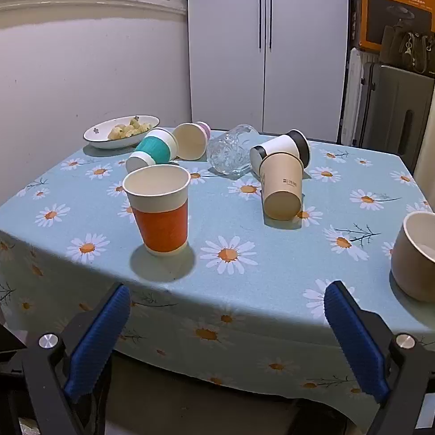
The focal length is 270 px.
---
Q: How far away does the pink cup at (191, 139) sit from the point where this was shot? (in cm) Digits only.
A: 52.5
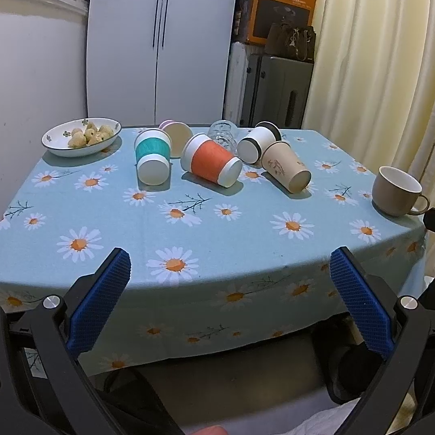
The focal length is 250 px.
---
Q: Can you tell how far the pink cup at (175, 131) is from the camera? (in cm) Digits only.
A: 49.6
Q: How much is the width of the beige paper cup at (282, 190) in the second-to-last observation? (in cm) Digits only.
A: 5.5
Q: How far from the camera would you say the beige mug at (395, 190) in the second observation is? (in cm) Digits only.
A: 38.2
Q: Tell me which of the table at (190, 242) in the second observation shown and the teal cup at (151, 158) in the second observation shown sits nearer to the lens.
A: table
